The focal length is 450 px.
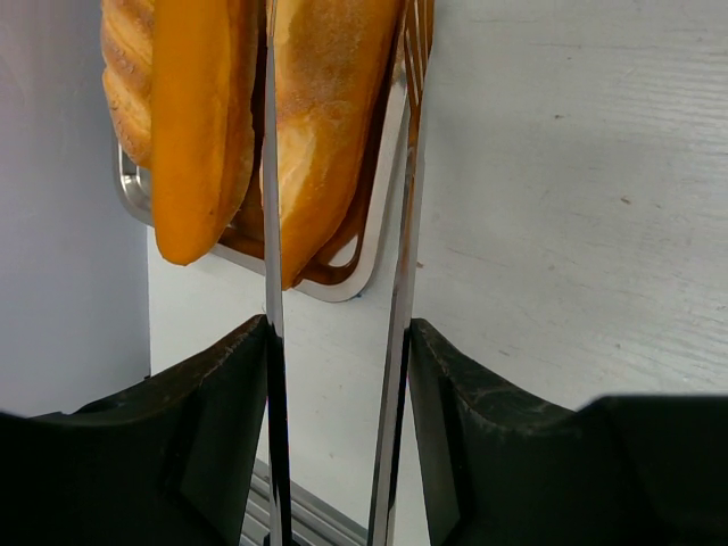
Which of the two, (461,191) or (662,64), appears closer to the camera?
(662,64)

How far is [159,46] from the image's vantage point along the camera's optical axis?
240mm

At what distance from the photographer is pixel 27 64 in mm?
325

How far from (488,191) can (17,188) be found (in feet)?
1.151

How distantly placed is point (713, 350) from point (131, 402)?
224mm

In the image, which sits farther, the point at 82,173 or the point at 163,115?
the point at 82,173

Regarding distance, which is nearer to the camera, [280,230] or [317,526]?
[280,230]

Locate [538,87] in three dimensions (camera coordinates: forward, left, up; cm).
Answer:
(20.2, -8.3, 8.7)

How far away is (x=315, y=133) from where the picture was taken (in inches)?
8.83

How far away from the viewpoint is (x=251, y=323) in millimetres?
135

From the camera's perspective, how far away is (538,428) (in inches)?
1.67

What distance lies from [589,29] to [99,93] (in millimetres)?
366

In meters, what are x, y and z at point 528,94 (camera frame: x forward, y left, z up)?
(0.205, -0.080, 0.084)

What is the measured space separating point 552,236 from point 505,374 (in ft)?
0.261

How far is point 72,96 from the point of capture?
35.4 cm

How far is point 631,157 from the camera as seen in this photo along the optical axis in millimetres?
189

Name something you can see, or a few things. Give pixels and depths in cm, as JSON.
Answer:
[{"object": "flat silver metal tray", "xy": [347, 288], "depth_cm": 28.3}]

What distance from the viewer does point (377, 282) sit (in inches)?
10.78
